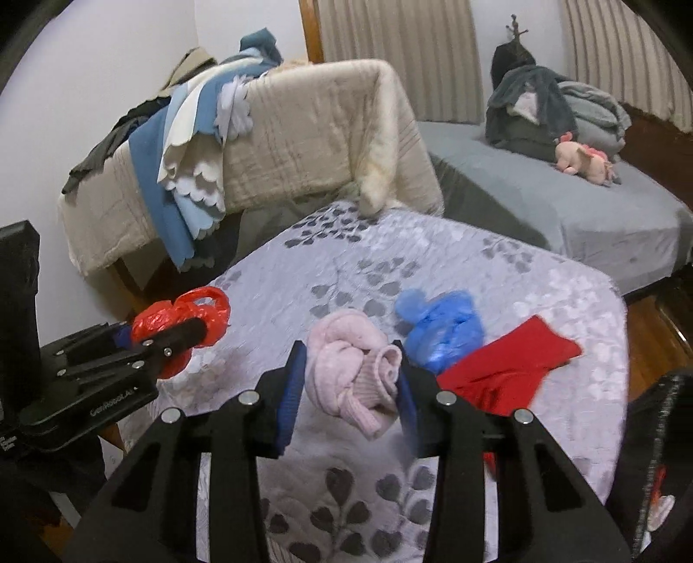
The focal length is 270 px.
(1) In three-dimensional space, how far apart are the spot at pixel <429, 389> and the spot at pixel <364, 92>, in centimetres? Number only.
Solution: 50.8
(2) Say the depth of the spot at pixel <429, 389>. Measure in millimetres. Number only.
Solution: 84
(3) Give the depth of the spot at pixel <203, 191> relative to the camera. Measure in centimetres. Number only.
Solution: 41.7
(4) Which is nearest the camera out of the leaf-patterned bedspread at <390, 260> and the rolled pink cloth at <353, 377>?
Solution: rolled pink cloth
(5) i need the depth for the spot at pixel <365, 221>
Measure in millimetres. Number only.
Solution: 464
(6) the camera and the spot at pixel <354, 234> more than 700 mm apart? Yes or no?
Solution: No.
